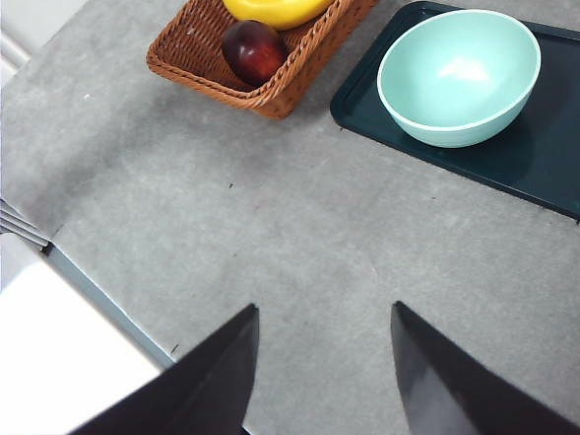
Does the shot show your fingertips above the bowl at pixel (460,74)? no
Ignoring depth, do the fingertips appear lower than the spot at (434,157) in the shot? yes
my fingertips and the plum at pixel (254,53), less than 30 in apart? yes
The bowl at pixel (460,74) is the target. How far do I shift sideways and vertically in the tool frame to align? 4.8 in right; 1.6 in up
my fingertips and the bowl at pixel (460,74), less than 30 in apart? yes
